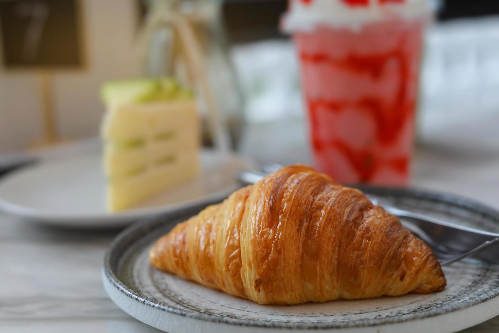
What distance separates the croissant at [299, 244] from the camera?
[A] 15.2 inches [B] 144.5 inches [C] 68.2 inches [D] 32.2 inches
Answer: A
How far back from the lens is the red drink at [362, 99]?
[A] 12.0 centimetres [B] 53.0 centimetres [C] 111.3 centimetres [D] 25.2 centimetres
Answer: B
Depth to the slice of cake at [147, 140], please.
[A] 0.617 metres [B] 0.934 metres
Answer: A
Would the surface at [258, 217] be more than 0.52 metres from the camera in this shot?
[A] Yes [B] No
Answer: B
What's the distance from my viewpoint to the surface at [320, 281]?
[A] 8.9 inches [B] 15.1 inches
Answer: B
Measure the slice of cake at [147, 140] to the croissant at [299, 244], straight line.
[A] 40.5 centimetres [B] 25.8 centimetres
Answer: B
